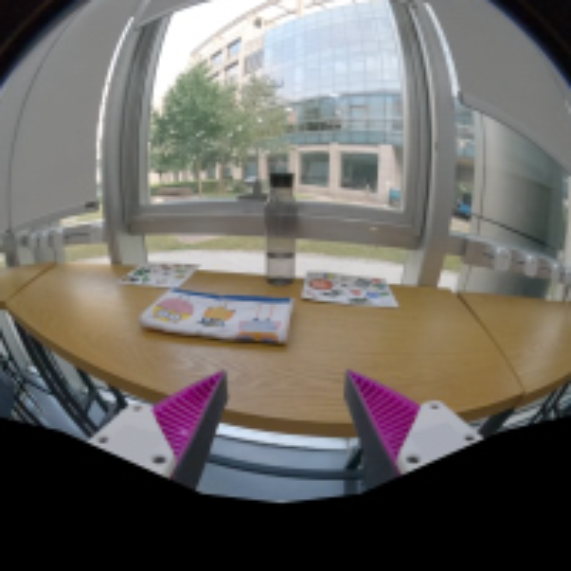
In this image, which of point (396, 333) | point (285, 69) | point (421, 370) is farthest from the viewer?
point (285, 69)

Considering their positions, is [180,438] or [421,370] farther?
[421,370]

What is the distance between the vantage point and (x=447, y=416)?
0.079m

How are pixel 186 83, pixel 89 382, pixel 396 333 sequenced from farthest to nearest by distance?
1. pixel 89 382
2. pixel 186 83
3. pixel 396 333

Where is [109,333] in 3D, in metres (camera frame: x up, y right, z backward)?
(-0.093, -0.327, -0.370)

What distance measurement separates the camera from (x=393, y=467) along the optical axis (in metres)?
0.060

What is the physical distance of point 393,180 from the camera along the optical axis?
1.933 feet

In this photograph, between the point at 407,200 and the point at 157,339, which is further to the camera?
the point at 407,200

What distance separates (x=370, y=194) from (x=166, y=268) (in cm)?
60.8

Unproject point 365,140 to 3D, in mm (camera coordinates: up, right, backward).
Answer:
(385, 215, -559)

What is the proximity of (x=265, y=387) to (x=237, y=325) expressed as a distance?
13.1 cm

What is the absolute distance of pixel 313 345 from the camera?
386 mm

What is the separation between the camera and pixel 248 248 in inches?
31.95

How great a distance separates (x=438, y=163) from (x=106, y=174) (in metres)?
0.927

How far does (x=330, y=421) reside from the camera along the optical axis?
0.837 ft

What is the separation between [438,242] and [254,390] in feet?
1.774

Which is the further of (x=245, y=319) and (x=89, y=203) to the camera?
(x=89, y=203)

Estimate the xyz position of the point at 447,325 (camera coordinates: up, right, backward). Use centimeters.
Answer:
(-8.3, 32.9, -42.2)

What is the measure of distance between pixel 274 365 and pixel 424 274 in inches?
18.26

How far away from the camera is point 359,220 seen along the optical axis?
1.982 ft

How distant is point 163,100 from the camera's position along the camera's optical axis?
55.8 centimetres

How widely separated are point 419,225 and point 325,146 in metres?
0.325

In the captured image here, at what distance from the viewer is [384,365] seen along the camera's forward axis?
33.8 cm
